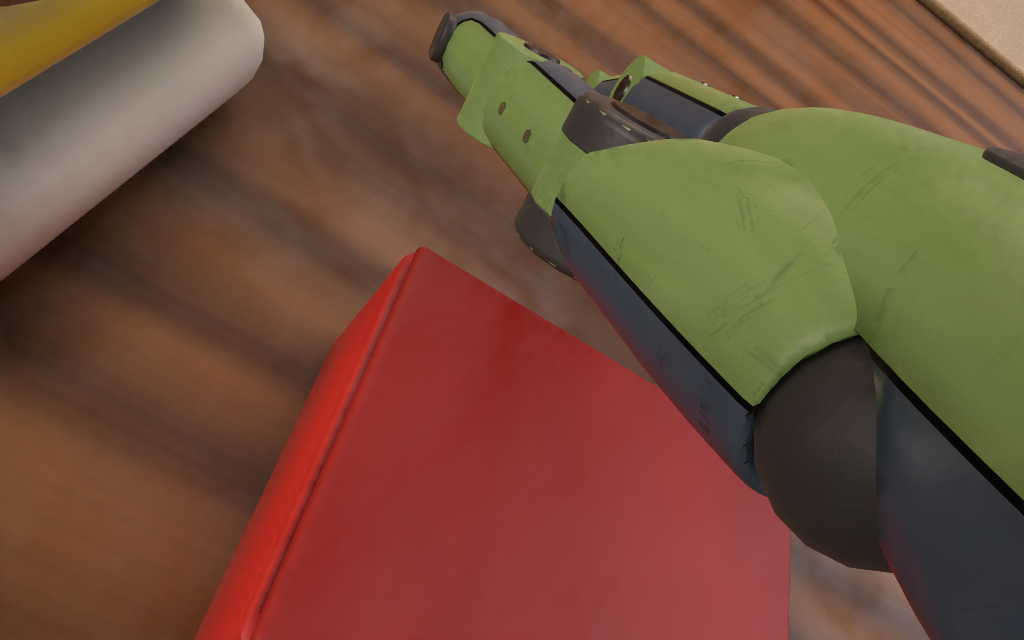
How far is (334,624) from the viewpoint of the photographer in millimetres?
169

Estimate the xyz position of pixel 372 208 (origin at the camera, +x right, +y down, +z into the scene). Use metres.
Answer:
(-0.046, -0.037, 0.300)

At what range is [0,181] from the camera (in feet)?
0.657

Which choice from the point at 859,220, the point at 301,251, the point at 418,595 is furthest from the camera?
the point at 301,251

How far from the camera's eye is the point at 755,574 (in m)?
0.233

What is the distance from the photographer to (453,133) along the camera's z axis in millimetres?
340

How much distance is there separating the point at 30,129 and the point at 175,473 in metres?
0.087

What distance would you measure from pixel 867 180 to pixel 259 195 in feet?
0.722

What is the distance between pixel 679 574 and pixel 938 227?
0.157 meters

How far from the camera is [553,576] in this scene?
20.0cm

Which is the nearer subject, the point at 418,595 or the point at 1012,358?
the point at 1012,358

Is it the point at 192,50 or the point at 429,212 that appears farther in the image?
the point at 429,212

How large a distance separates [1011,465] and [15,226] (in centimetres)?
20.5

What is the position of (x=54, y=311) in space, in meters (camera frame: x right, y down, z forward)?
(-0.114, -0.002, 0.227)

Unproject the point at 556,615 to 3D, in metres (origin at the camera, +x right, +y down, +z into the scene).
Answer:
(0.010, 0.063, 0.196)

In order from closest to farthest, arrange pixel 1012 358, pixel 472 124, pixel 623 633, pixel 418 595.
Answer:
pixel 1012 358 → pixel 472 124 → pixel 418 595 → pixel 623 633

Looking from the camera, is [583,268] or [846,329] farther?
[583,268]

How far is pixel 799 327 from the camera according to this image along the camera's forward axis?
0.270ft

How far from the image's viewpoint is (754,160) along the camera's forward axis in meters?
0.102

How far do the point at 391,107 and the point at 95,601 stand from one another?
0.641ft

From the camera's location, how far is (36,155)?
8.18 inches

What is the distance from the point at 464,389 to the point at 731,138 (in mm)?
110

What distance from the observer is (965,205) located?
0.262ft
